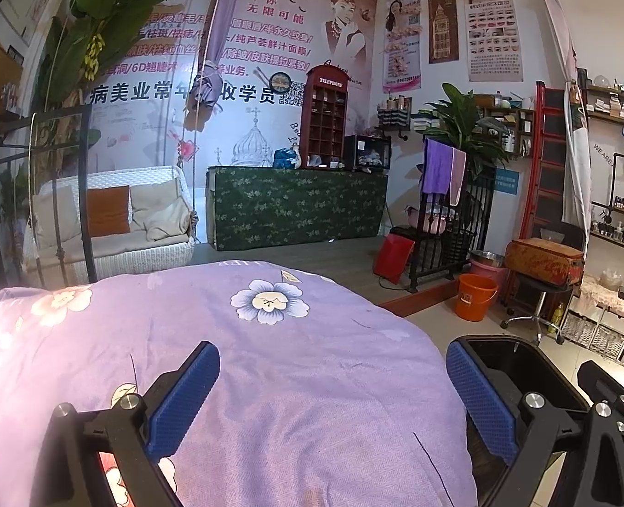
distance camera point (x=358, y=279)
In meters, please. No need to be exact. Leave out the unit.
2.0
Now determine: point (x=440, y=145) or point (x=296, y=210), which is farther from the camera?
point (x=296, y=210)
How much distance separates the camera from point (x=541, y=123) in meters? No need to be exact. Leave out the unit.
1.5
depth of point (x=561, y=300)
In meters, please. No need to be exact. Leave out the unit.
1.4
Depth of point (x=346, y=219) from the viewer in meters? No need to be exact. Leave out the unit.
3.0
